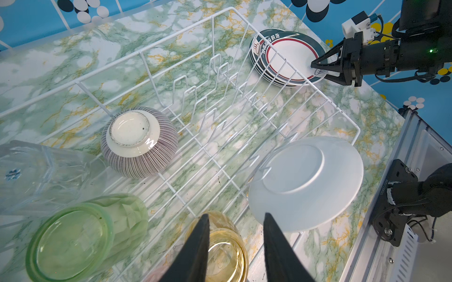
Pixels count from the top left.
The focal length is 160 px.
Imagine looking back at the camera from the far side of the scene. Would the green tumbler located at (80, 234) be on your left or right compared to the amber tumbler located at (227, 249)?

right

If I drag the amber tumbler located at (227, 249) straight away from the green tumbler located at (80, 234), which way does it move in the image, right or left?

right

